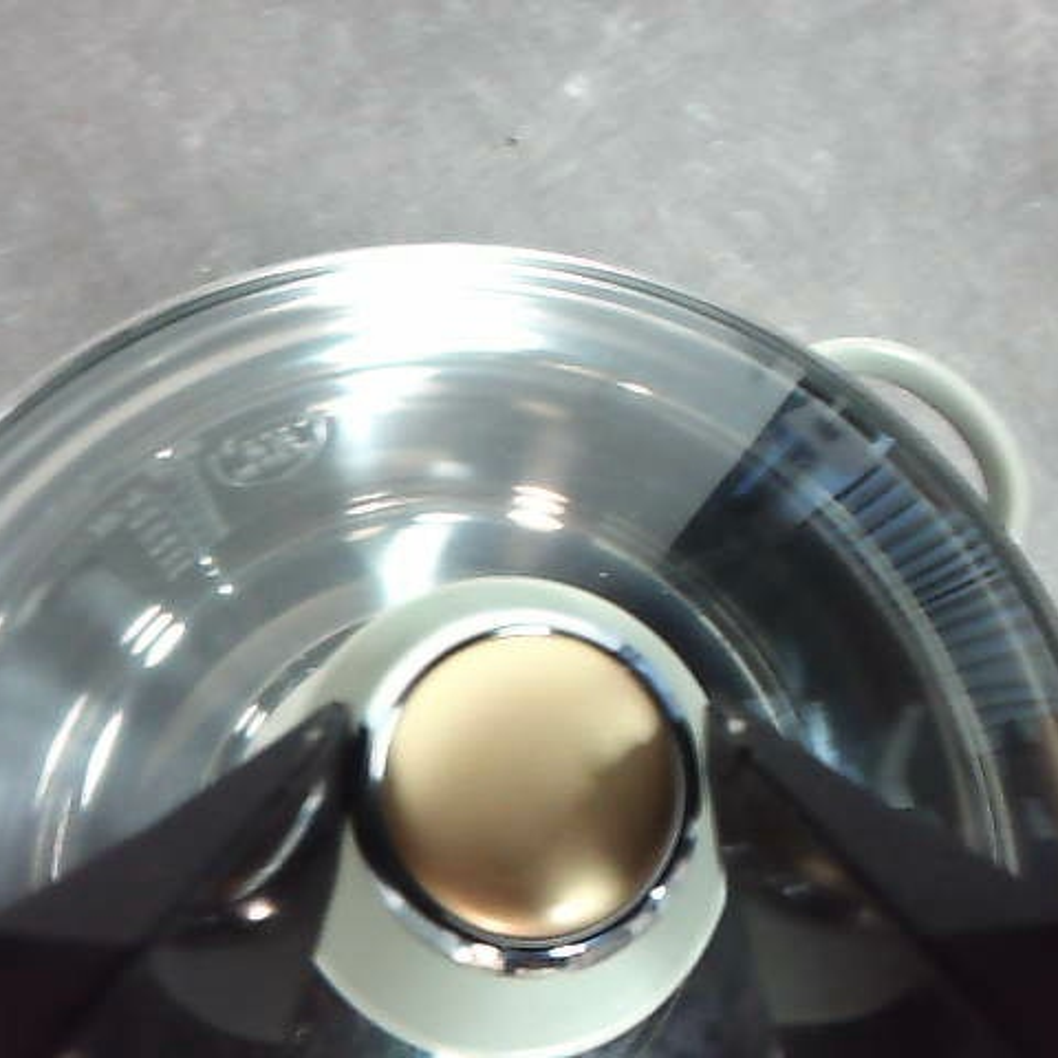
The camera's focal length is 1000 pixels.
To bring the round knob over to the lid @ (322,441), does the robot need to move it down or up in the image?
1: down
2: up
2

Given the lid, is the round knob left or right of it in the image?
1: right
2: left
1

Is the round knob narrow enough for a 50 mm grip?
1: Yes
2: No
1

